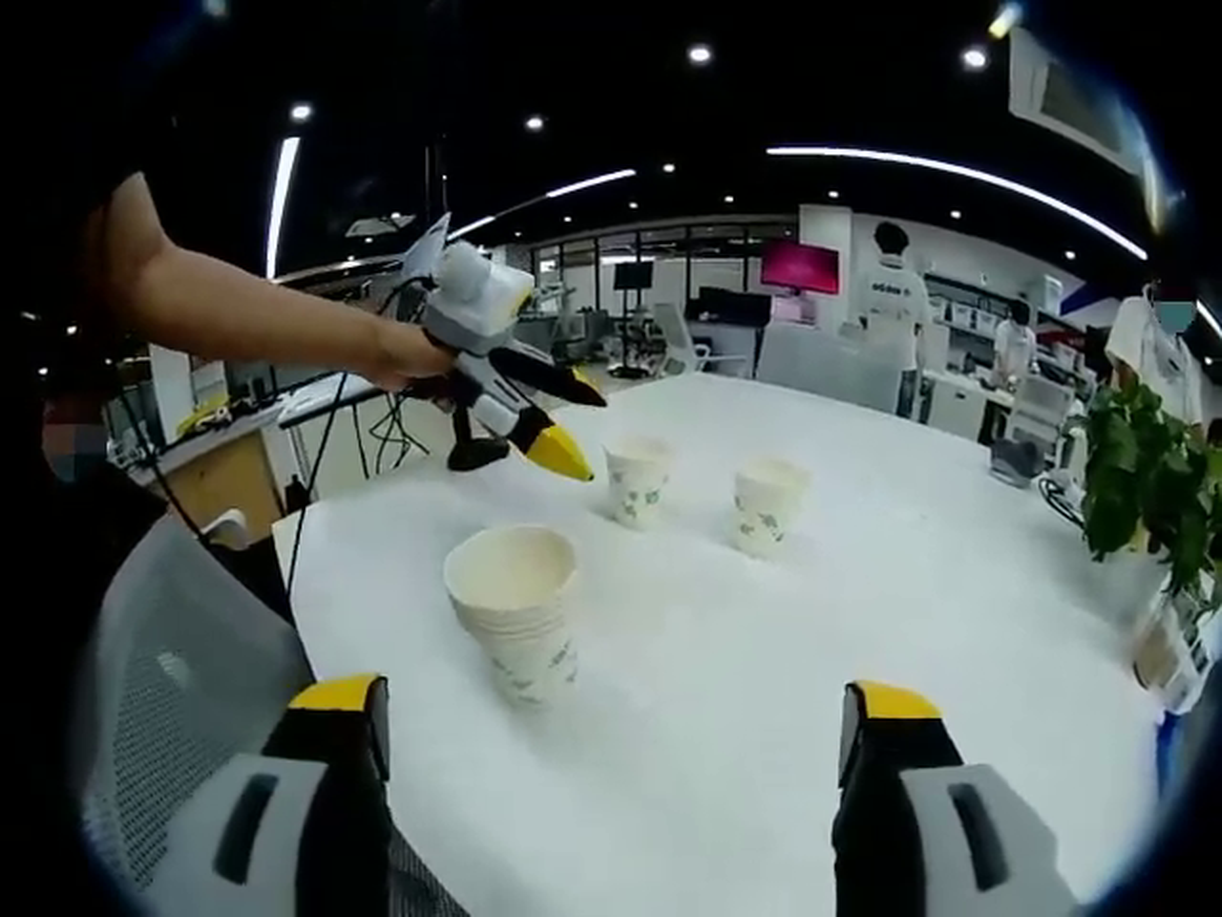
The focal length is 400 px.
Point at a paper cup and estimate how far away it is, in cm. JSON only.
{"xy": [638, 459], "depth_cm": 39.5}
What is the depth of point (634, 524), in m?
0.429
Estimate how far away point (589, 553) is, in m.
0.393
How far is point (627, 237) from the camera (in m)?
5.218
